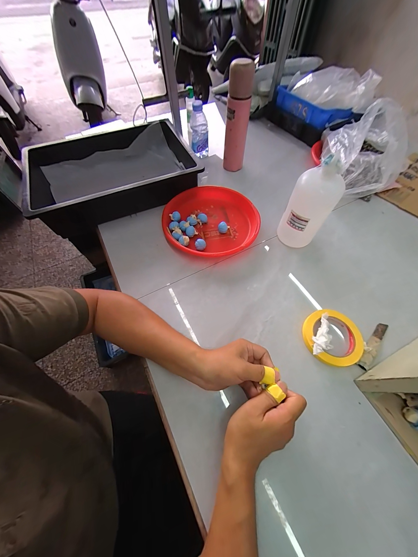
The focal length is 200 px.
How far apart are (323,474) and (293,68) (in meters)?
1.250

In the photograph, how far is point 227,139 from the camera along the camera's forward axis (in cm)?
60.2

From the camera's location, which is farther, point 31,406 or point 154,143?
point 154,143

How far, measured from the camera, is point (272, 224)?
1.837ft

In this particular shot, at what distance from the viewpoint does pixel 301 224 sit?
441mm

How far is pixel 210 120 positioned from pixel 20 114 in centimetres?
180.3

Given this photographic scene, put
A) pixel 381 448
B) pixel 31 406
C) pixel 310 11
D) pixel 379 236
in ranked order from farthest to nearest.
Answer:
pixel 310 11, pixel 379 236, pixel 381 448, pixel 31 406

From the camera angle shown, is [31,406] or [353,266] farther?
[353,266]

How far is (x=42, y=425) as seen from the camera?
0.817 ft

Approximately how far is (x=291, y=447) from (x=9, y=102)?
2.545 meters

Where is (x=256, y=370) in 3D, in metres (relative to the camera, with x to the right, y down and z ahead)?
(0.072, 0.139, 0.299)

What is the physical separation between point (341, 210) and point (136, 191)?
1.897ft

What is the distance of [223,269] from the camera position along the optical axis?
0.486 metres

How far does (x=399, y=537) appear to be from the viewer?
0.266 meters

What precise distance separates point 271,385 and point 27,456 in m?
0.316

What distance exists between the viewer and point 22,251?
53.78 inches

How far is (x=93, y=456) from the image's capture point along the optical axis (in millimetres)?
328

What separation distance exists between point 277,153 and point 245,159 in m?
0.129

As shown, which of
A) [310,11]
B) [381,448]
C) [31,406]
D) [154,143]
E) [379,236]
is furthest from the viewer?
[310,11]

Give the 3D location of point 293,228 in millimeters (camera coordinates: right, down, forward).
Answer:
(196, -118, 459)

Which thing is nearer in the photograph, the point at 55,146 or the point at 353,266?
the point at 353,266

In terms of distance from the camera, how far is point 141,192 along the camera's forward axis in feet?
1.659

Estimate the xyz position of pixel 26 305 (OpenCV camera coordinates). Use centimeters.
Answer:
(-24.8, 3.7, 26.7)
